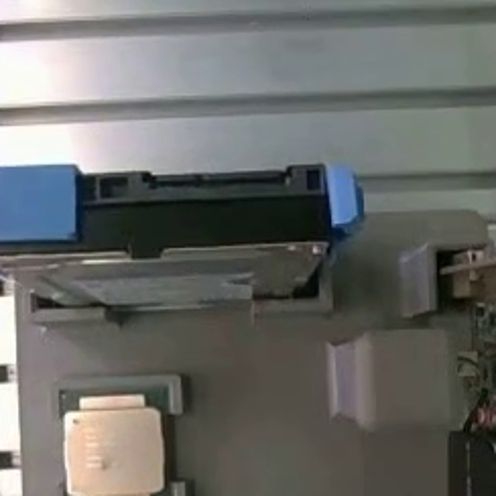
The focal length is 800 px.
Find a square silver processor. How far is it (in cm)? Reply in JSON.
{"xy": [114, 456], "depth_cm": 34.8}
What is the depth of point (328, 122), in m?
0.377
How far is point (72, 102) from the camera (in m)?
0.374
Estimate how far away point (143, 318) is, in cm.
36.4
